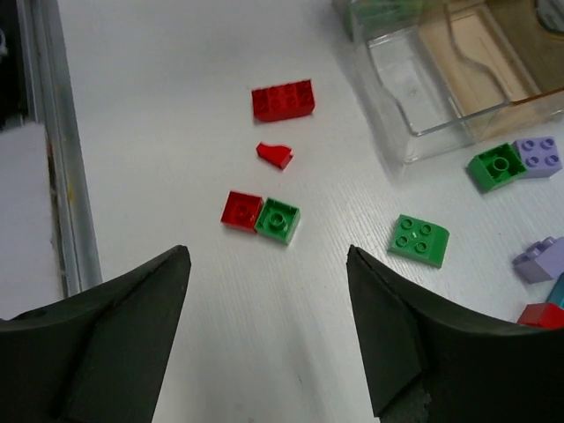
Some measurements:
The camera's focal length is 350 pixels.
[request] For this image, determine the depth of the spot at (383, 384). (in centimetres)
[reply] 9.9cm, roughly.
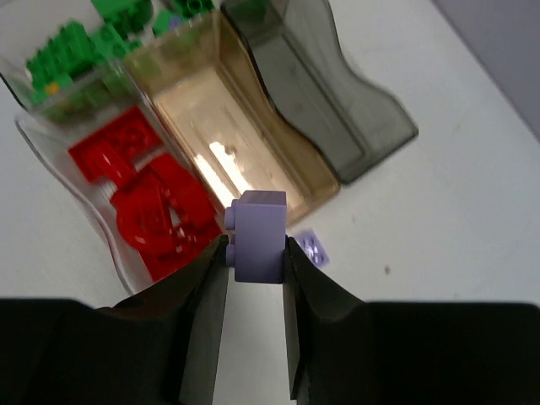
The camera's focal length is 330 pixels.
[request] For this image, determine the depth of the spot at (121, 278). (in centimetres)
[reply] 27.1cm, roughly.
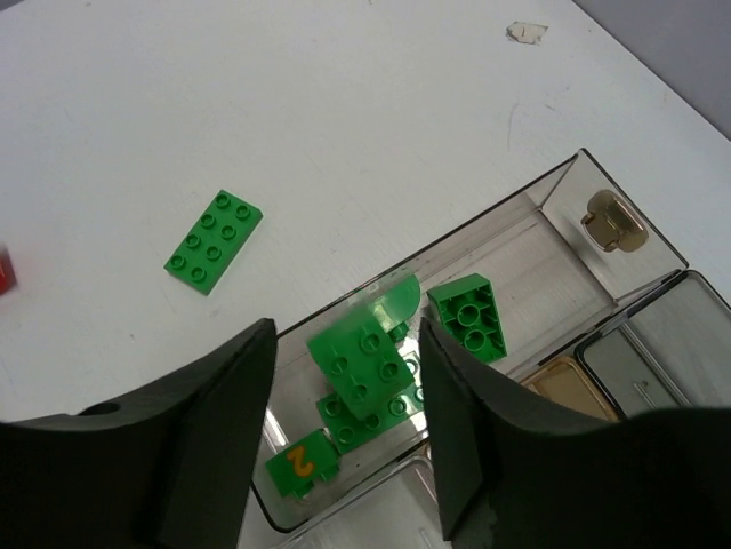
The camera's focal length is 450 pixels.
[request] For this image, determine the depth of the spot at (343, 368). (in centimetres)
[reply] 22.8cm, roughly.
